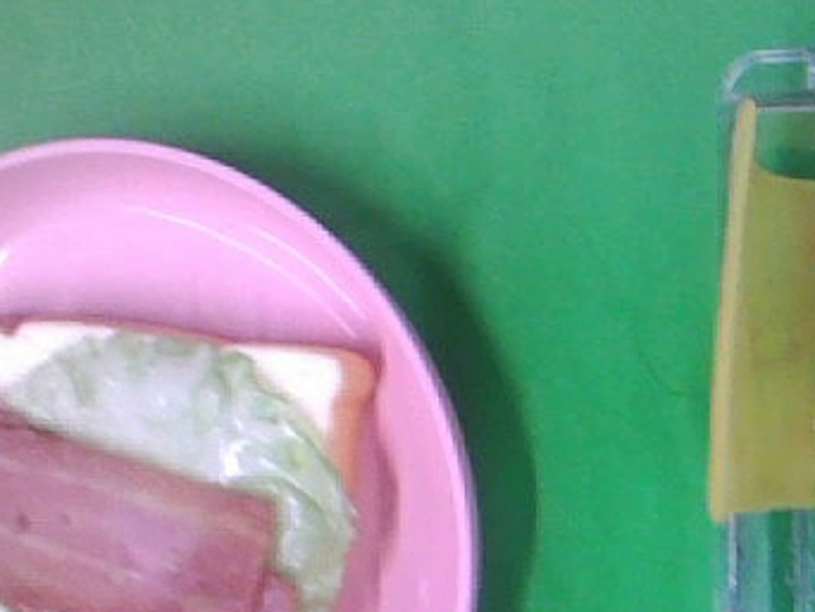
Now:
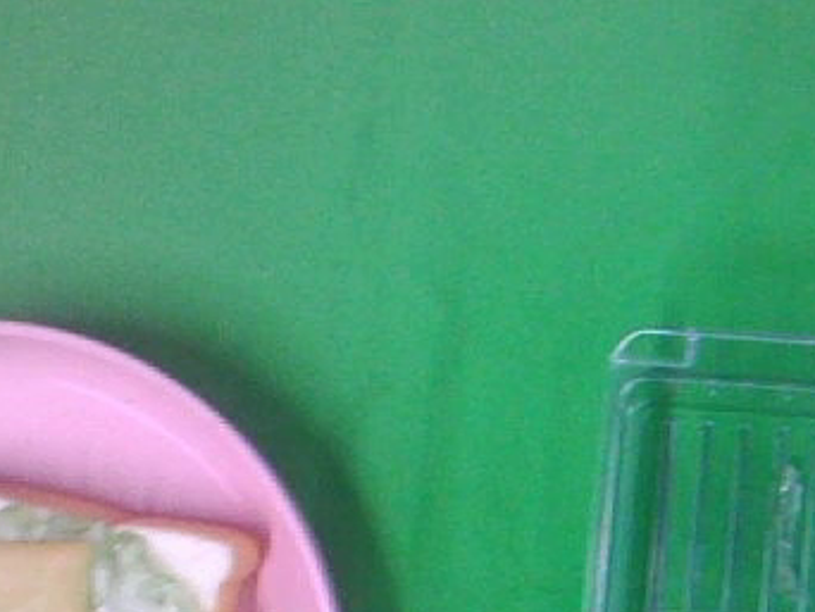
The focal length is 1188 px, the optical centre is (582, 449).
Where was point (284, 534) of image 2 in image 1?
[396, 349]
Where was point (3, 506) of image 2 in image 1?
[110, 334]
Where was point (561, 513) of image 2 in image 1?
[694, 306]
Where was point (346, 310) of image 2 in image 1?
[446, 105]
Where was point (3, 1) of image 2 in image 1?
out of view
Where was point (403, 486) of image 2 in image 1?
[520, 293]
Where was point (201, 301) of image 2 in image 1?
[297, 113]
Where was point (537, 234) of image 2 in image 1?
out of view
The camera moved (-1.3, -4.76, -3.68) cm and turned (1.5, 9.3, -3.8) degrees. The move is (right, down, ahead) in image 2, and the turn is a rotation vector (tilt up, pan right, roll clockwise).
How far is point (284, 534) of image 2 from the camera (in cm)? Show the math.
Match in image 1: (396, 349)
Lens distortion: small
With the camera's turn undone = (396, 349) rotated by (-1.5, -9.3, 3.8) degrees = (199, 358)
Disparity in y = 358 − 534 = -176 px
Pixels from centre = 358 − 449 = -91 px
Depth = (focal length × move down − pixels from centre × move ahead) / disparity = (1188 × (-4.76) − (-91) × (-3.68)) / (-176) = (-5654.88 − 334.88) / (-176) = -5989.76 / (-176) = 34.0 cm
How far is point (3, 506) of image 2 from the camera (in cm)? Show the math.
Match in image 1: (110, 334)
Lens distortion: small
With the camera's turn undone = (110, 334) rotated by (-1.5, -9.3, 3.8) degrees = (-120, 317)
Disparity in y = 317 − 506 = -189 px
Pixels from centre = 317 − 449 = -132 px
Depth = (focal length × move down − pixels from centre × move ahead) / disparity = (1188 × (-4.76) − (-132) × (-3.68)) / (-189) = (-5654.88 − 485.76) / (-189) = -6140.64 / (-189) = 32.5 cm
